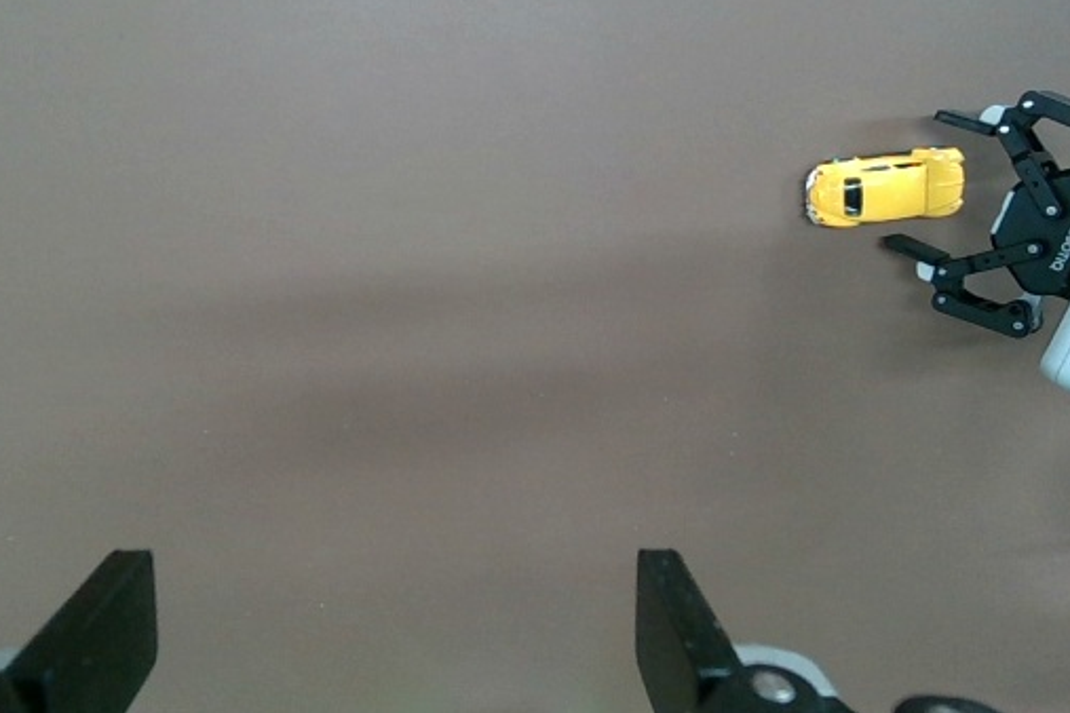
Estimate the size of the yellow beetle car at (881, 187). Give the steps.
Real size ~ 10.1 cm
Edge pixels: (805, 196), (963, 178)
Size in the image = sqrt((963 - 805)**2 + (196 - 178)**2) = 159 px
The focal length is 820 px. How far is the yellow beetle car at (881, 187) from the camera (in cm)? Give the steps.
Depth = focal length * real size / size in the image = 820 * 10.1 / 159 = 52.1 cm
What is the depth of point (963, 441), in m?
0.616
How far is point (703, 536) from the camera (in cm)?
62.7
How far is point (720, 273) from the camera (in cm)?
58.6
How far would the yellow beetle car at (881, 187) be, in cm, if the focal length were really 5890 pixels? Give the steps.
Depth = focal length * real size / size in the image = 5890 * 10.1 / 159 = 374.1 cm
